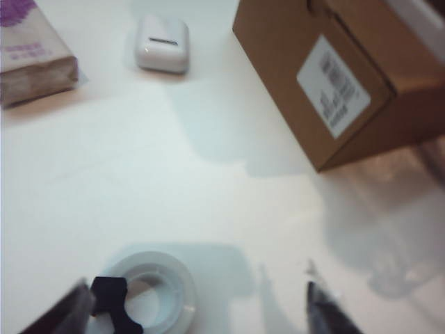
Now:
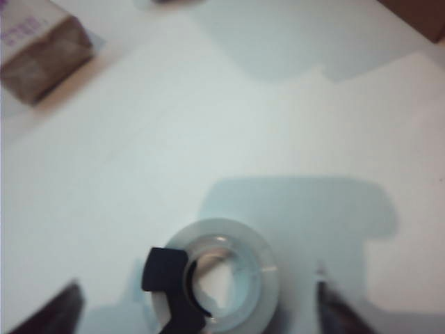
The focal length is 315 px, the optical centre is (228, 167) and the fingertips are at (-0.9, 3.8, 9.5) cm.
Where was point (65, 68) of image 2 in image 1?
[47, 90]
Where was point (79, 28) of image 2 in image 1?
[74, 67]
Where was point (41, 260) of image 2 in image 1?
out of view
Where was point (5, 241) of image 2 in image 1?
out of view
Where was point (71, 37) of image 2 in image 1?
[65, 71]
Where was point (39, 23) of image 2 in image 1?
[45, 51]
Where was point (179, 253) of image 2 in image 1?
[120, 280]
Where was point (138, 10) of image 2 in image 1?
[125, 69]
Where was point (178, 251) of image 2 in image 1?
[119, 278]
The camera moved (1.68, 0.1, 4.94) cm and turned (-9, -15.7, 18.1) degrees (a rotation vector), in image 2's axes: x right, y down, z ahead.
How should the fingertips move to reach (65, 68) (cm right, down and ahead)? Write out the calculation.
In image 1: (47, 90)
Lens distortion: small
Corrected for the turn = (47, 90) rotated by (9, 15.7, -18.1) degrees = (123, 92)
Disparity in x = 123 - 65 = 58 px
Pixels from centre = 123 - 228 = -105 px
Depth = (focal length * move right - pixels from centre * move ahead) / disparity = (315 * 1.68 - (-105) * 4.94) / 58 = (529.2 - (-518.7)) / 58 = 1047.9 / 58 = 18.1 cm
Right of the camera = (x - centre x) * depth / focal length = (65 - 228) * 18.1 / 315 = -9.4 cm
Down from the camera = (y - centre y) * depth / focal length = (68 - 167) * 18.1 / 315 = -5.7 cm
From the fingertips = (right, down, depth) - fingertips = (-9.4, -5.7, 18.1) - (-0.9, 3.8, 9.5) = (-8.5, -9.5, 8.6) cm
Between the fingers? no
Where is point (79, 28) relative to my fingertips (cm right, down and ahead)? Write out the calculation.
In image 1: (74, 67)
Lens distortion: small
Corrected for the turn = (74, 67) rotated by (9, 15.7, -18.1) degrees = (136, 62)
Disparity in x = 136 - 79 = 57 px
Pixels from centre = 136 - 228 = -92 px
Depth = (focal length * move right - pixels from centre * move ahead) / disparity = (315 * 1.68 - (-92) * 4.94) / 57 = (529.2 - (-454.48)) / 57 = 983.68 / 57 = 17.3 cm
Right of the camera = (x - centre x) * depth / focal length = (79 - 228) * 17.3 / 315 = -8.2 cm
Down from the camera = (y - centre y) * depth / focal length = (28 - 167) * 17.3 / 315 = -7.6 cm
From the fingertips = (right, down, depth) - fingertips = (-8.2, -7.6, 17.3) - (-0.9, 3.8, 9.5) = (-7.3, -11.4, 7.8) cm
Between the fingers? no
